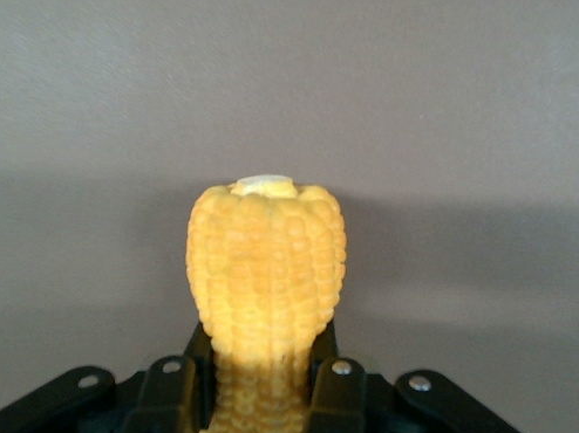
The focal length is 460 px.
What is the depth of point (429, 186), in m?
0.172
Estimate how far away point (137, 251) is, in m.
0.175
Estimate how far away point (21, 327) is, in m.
0.177
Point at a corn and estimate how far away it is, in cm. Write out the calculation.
Pixel: (265, 248)
Endpoints: (199, 311), (333, 311)
Apparent span = 333 - 199 = 134 px
Actual span: about 4.0 cm
Depth = focal length * actual span / apparent span = 460 * 4.0 / 134 = 13.7 cm
